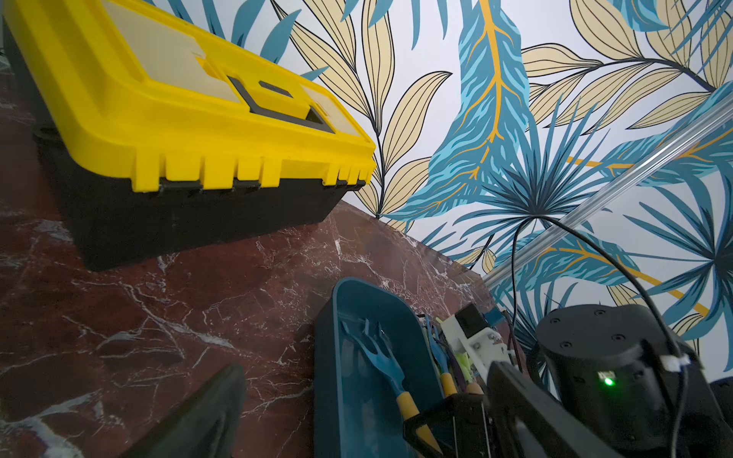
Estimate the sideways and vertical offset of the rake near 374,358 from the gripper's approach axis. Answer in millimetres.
Right 12 millimetres, then down 231 millimetres
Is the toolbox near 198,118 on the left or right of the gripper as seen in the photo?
Left
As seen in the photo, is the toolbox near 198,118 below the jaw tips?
No
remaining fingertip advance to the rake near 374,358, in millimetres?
Approx. 185 millimetres
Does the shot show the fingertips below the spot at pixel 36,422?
No
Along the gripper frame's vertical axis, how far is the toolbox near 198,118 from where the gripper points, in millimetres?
Up 70 millimetres
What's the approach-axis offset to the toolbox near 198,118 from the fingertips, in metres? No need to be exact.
Approx. 0.14 metres
